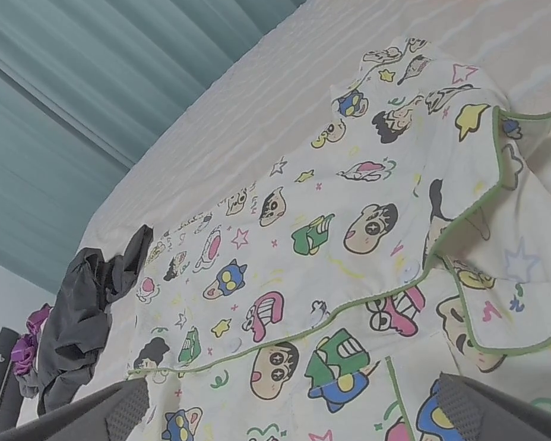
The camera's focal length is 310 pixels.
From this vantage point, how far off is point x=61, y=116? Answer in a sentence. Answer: Its depth is about 145.7 cm.
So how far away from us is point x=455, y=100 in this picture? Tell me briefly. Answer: About 15.7 cm.
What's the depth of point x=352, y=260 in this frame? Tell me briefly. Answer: Estimated at 21.4 cm.
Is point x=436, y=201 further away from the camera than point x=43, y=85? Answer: no
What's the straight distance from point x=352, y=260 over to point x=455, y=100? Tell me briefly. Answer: 12.5 cm or so.
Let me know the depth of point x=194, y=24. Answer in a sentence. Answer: That's 130.9 cm.
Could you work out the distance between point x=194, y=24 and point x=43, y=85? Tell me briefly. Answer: About 87.6 cm, straight-line.
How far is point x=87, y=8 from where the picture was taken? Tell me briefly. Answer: Looks like 116.1 cm.
